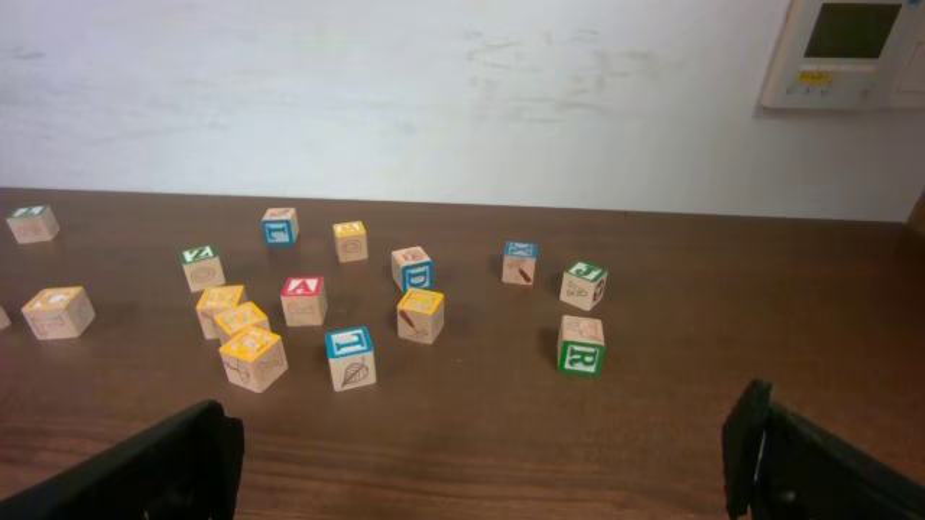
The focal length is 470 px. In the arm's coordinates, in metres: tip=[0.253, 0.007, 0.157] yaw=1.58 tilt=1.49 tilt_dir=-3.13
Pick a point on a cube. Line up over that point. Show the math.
Cube: pixel (59, 312)
Going straight down, the gripper lands: below the image
Offset right in the image ≈ -0.312 m
Offset up in the image ≈ 0.227 m
Image right, in the arm's axes = (cos(yaw), sin(yaw)) = (cos(1.58), sin(1.58)) = (-0.009, 1.000)
Image up, in the arm's axes = (-sin(yaw), cos(yaw)) = (-1.000, -0.009)
Move = offset right × image right + offset up × image up = -0.312 × (-0.009, 1.000) + 0.227 × (-1.000, -0.009) = (-0.224, -0.314) m
Target = tip + move = (0.253, 0.007) + (-0.224, -0.314) = (0.029, -0.307) m
Distance to move = √((-0.224)² + (-0.314)²) = 0.386 m
Already lined up (within 0.02 m)? 0.386 ≥ 0.02, so no
